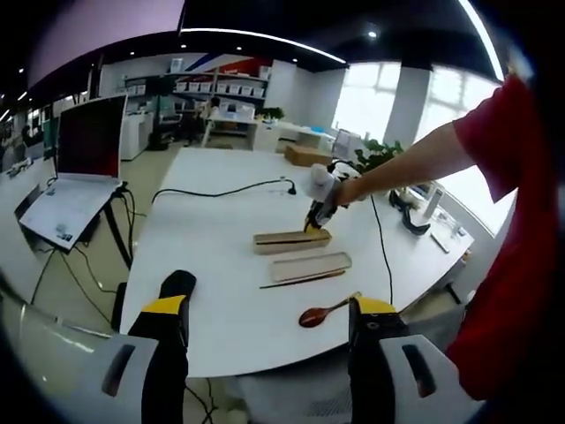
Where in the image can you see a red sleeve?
(494, 132)

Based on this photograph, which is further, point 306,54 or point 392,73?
point 306,54

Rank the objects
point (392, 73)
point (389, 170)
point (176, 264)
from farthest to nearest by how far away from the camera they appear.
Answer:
point (392, 73) → point (176, 264) → point (389, 170)

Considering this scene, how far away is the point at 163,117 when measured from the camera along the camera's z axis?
3554mm

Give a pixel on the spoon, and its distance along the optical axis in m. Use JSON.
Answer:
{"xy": [327, 310], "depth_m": 0.345}

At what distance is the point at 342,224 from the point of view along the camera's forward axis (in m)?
0.657

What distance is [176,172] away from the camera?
28.90 inches

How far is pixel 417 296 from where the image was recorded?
0.410 metres

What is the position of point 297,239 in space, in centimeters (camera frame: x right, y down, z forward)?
(5.5, 7.1, 51.2)

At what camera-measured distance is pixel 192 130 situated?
4059 millimetres

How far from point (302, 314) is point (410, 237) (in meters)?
0.688

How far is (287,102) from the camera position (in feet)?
16.463

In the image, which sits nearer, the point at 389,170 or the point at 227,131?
the point at 389,170

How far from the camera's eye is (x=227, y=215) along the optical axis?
0.561m

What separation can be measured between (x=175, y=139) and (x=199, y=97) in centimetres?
159.3

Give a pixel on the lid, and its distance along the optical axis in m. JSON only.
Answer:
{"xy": [309, 265], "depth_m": 0.459}

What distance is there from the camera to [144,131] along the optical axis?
291.6 cm

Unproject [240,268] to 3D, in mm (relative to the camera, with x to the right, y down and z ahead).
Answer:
(-86, 123, 409)

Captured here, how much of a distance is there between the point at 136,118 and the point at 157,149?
34.56 inches

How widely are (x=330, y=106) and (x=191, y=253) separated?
5030mm
